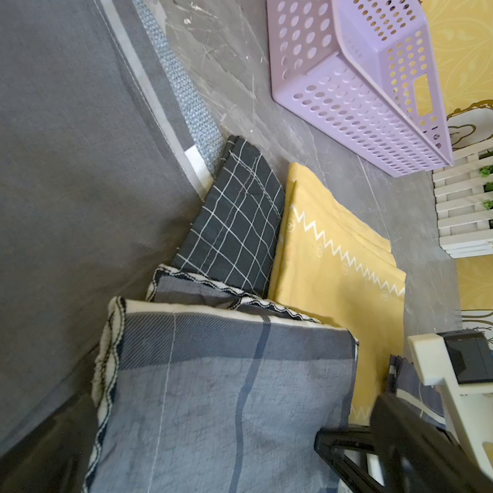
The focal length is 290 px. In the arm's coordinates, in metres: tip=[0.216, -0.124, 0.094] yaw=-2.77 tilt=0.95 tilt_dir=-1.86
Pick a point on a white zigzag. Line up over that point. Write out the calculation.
White zigzag: at (327, 242)
Spot straight below the gripper: (150, 381)
Offset right in the picture ~ 0.174 m
Offset up in the picture ~ 0.092 m
Picture right, in the arm's axes = (cos(yaw), sin(yaw)) = (cos(-2.77), sin(-2.77)) = (-0.932, -0.363)
Picture up, in the arm's axes = (-sin(yaw), cos(yaw)) = (0.363, -0.932)
Move = offset right * picture right + offset up * picture up = 0.174 * (-0.932, -0.363) + 0.092 * (0.363, -0.932) = (-0.129, -0.149) m
New position = tip + move = (0.216, -0.124) + (-0.129, -0.149) = (0.087, -0.273) m
Distance to move = sqrt((-0.129)**2 + (-0.149)**2) = 0.197 m
Lined up already (within 0.02 m)? 0.197 >= 0.02, so no
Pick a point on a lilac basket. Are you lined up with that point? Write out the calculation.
Lilac basket: at (356, 77)
Spot straight below the gripper: (150, 381)
Offset right in the picture ~ 0.165 m
Offset up in the picture ~ 0.224 m
Picture right, in the arm's axes = (cos(yaw), sin(yaw)) = (cos(-2.77), sin(-2.77)) = (-0.932, -0.363)
Picture up, in the arm's axes = (-sin(yaw), cos(yaw)) = (0.363, -0.932)
Move = offset right * picture right + offset up * picture up = 0.165 * (-0.932, -0.363) + 0.224 * (0.363, -0.932) = (-0.072, -0.269) m
New position = tip + move = (0.216, -0.124) + (-0.072, -0.269) = (0.144, -0.393) m
Distance to move = sqrt((-0.072)**2 + (-0.269)**2) = 0.278 m
Lined up (within 0.02 m)? 0.278 >= 0.02, so no
